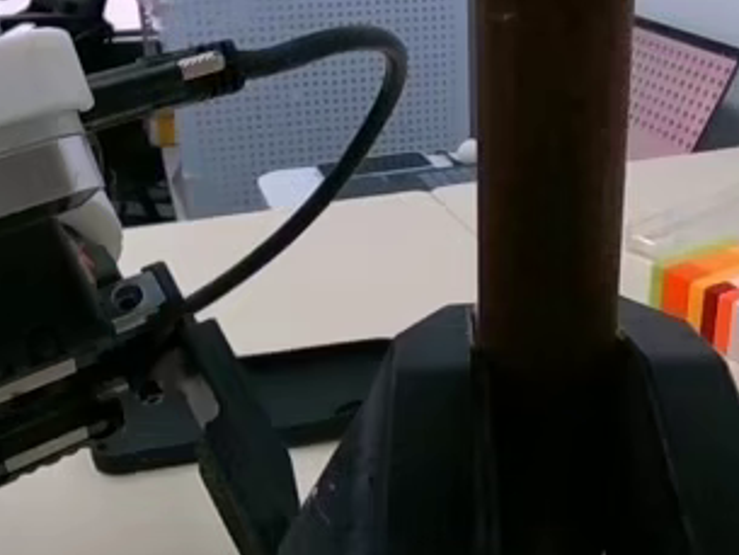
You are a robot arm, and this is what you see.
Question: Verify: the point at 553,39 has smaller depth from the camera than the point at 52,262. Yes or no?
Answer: yes

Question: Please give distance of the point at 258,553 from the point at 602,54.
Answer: 6 inches

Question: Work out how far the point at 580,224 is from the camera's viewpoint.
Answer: 3 inches

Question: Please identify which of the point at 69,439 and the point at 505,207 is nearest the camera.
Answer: the point at 505,207

